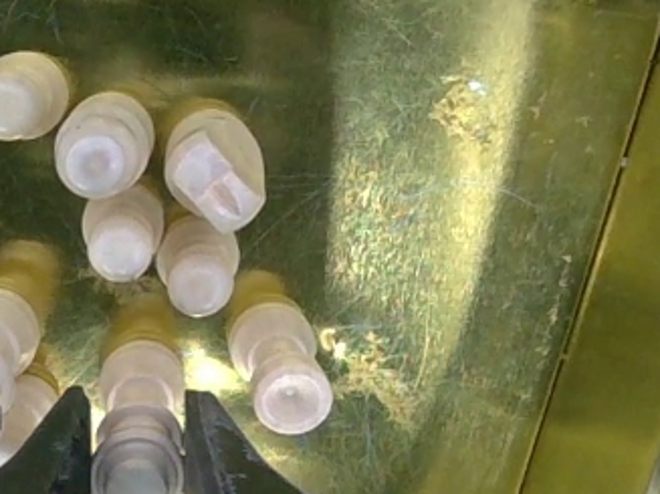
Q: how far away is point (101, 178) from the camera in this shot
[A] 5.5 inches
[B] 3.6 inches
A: [A] 5.5 inches
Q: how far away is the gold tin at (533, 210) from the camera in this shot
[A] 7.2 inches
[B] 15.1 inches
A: [A] 7.2 inches
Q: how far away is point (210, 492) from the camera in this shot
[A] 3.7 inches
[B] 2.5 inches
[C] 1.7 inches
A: [A] 3.7 inches
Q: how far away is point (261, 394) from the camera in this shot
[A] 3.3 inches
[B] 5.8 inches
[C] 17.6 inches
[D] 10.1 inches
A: [B] 5.8 inches
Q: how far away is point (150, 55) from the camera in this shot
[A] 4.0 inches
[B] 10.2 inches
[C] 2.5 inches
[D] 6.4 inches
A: [D] 6.4 inches
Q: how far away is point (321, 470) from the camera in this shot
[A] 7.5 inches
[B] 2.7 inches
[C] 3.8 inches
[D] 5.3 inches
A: [A] 7.5 inches
